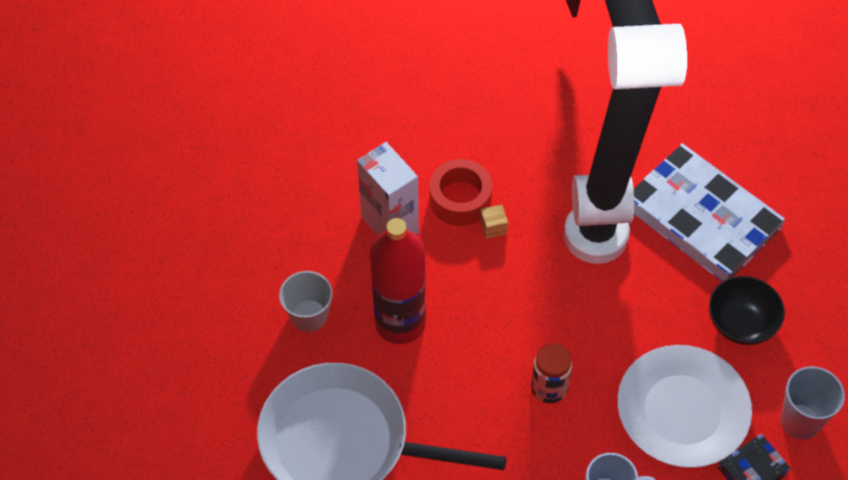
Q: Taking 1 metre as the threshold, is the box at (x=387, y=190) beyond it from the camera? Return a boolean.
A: true
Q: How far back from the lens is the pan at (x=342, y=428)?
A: 2.42 metres
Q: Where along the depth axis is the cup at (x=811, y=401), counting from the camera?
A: 2.42 metres
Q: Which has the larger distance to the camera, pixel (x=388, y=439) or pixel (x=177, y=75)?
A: pixel (x=177, y=75)
